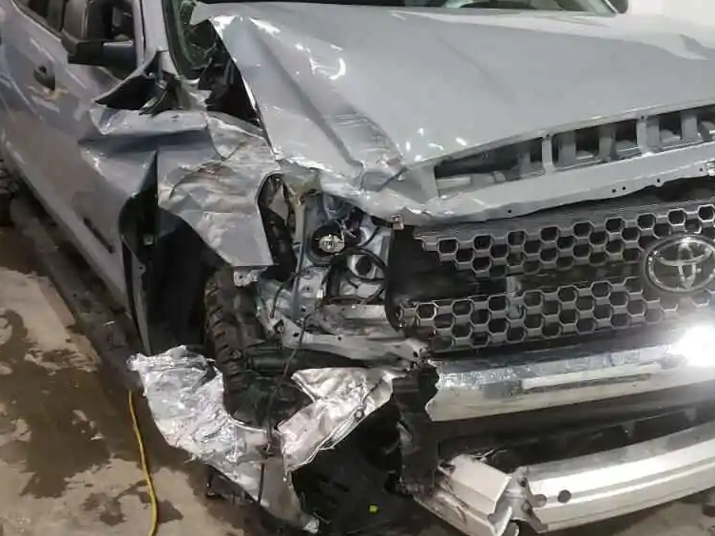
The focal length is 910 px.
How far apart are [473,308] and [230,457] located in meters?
0.63

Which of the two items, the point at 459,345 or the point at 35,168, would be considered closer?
the point at 459,345

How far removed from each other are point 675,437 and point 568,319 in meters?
0.41

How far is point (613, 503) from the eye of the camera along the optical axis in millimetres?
1914

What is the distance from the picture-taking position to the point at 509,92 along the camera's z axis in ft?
6.50

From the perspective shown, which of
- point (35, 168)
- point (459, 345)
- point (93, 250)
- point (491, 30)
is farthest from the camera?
point (35, 168)

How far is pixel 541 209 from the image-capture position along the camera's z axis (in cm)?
191

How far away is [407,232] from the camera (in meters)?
1.85

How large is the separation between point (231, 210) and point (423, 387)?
61 cm

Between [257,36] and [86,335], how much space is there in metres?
1.77

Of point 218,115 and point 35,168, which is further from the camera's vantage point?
point 35,168

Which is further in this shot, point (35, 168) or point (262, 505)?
point (35, 168)

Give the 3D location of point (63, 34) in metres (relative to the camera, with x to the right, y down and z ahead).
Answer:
(-0.99, -0.79, 3.16)

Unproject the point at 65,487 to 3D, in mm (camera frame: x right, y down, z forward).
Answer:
(-849, 638, 2751)

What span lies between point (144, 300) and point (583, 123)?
1.35 meters

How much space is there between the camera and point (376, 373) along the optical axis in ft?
6.06

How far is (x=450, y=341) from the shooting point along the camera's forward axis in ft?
6.03

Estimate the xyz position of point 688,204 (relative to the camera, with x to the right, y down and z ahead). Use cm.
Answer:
(73, -14, 196)

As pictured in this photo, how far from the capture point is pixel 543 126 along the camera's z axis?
1.90 metres

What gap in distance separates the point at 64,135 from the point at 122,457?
1080 millimetres

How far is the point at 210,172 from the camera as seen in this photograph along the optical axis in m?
2.13

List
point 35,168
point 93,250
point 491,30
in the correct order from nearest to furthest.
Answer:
1. point 491,30
2. point 93,250
3. point 35,168

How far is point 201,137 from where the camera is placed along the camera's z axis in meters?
2.20
